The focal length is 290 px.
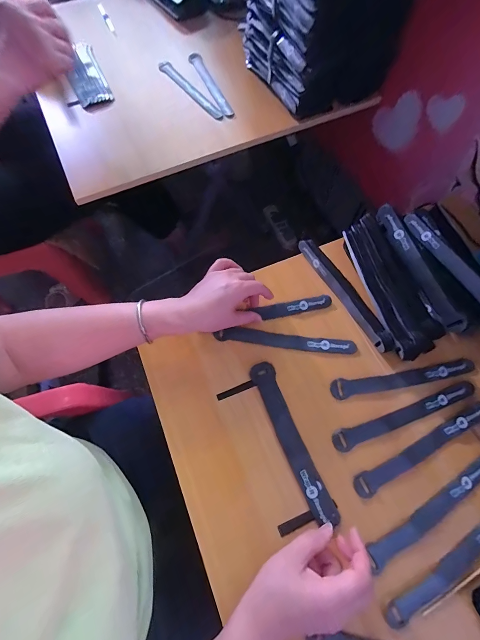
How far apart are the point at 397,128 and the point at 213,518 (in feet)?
2.657

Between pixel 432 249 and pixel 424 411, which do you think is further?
pixel 432 249

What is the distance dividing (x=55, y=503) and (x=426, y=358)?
1.445ft

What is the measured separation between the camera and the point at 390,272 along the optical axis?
411mm

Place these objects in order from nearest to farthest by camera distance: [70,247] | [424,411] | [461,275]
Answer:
1. [424,411]
2. [461,275]
3. [70,247]

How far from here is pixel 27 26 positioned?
44.4 centimetres

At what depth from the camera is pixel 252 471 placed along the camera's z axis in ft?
1.179

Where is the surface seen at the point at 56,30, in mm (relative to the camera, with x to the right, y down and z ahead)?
(-285, -451, 451)

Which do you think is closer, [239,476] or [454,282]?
[239,476]

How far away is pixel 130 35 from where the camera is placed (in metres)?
0.709

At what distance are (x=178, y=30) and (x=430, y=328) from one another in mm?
903

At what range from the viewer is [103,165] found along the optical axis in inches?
26.37

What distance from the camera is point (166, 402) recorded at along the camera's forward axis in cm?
37.9

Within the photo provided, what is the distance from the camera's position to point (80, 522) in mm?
192

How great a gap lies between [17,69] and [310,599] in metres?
0.764

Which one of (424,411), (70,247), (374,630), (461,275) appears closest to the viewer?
(374,630)

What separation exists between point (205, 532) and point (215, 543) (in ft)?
0.048

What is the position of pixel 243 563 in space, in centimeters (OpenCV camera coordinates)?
(0.3, 26.0, 31.1)

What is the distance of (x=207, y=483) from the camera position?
0.357 m

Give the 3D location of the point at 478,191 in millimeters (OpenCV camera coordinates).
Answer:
(423, -227, 514)

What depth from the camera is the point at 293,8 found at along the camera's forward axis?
453 millimetres

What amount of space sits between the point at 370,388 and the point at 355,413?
0.041 meters

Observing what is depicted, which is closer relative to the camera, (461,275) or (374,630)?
(374,630)
